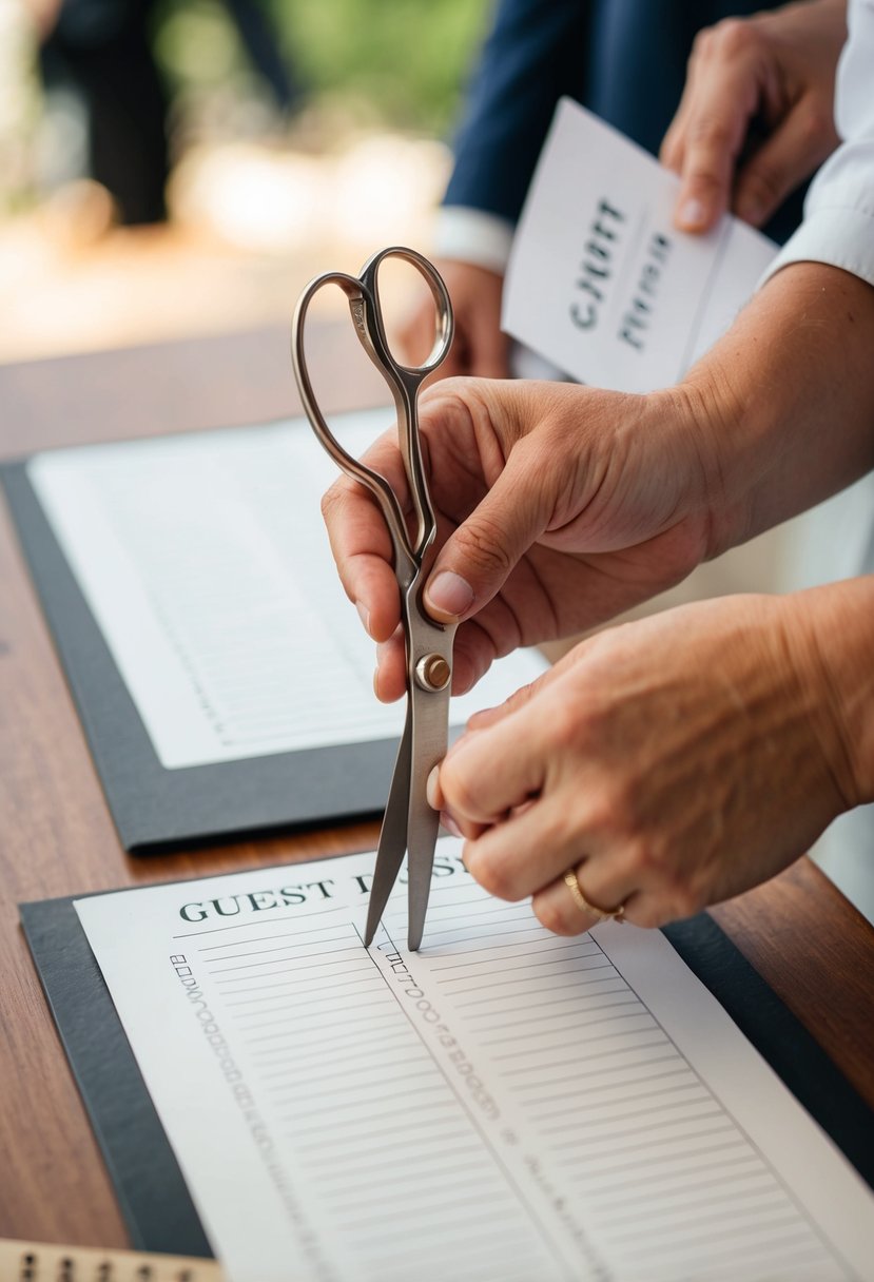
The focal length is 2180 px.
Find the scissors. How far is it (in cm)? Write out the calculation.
Location: (409, 575)
Endpoints: (379, 256), (420, 944)
Size in pixels = sqrt((420 - 379)^2 + (944 - 256)^2) = 689 px
Real size: about 19.8 cm
Distance = focal length * real size / size in pixels = 2180 * 19.8 / 689 = 62.6 cm
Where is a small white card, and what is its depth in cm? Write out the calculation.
Location: (620, 263)
Endpoints: (546, 140), (684, 371)
Size in pixels = sqrt((684 - 546)^2 + (371 - 140)^2) = 269 px
Real size: about 10.2 cm
Distance = focal length * real size / size in pixels = 2180 * 10.2 / 269 = 82.7 cm
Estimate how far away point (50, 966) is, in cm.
61.1
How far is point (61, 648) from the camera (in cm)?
74.5
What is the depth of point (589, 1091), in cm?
57.7
